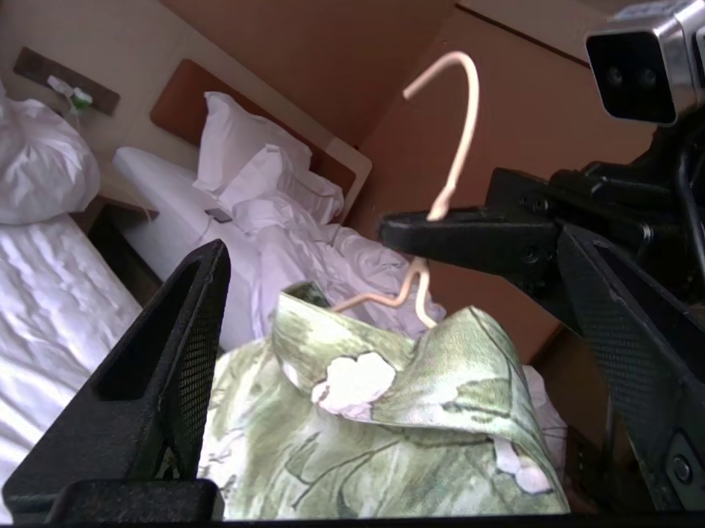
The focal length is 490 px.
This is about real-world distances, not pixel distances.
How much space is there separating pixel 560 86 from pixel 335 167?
130.7cm

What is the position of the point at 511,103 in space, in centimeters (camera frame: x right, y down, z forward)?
(89.6, -91.0, 273.0)

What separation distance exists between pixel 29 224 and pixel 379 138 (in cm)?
235.3

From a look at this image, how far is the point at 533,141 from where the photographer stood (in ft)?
8.736

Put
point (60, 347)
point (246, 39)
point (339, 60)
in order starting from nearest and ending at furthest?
point (60, 347)
point (246, 39)
point (339, 60)

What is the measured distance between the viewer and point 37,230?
899 mm

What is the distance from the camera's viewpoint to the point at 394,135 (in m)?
2.960

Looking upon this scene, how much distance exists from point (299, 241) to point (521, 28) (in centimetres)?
199.8

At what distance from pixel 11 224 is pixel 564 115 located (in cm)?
259.1

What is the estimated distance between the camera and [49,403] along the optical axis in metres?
0.571

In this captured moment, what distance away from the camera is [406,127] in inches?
115.54

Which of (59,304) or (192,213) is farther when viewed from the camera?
(192,213)

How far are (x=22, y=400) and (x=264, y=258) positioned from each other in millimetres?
970

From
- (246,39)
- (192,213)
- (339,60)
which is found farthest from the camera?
(339,60)

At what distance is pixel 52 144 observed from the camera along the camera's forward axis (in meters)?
0.978

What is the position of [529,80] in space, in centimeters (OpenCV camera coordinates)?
(98.5, -103.2, 270.7)

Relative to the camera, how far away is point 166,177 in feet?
6.000

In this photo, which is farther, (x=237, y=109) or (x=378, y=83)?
(x=378, y=83)

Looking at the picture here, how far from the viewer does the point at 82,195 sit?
40.68 inches

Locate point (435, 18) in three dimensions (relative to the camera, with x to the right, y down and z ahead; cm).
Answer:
(48.8, -145.8, 286.0)

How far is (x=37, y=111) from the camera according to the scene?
1.086 metres

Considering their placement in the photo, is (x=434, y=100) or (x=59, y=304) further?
(x=434, y=100)

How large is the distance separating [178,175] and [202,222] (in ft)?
1.371
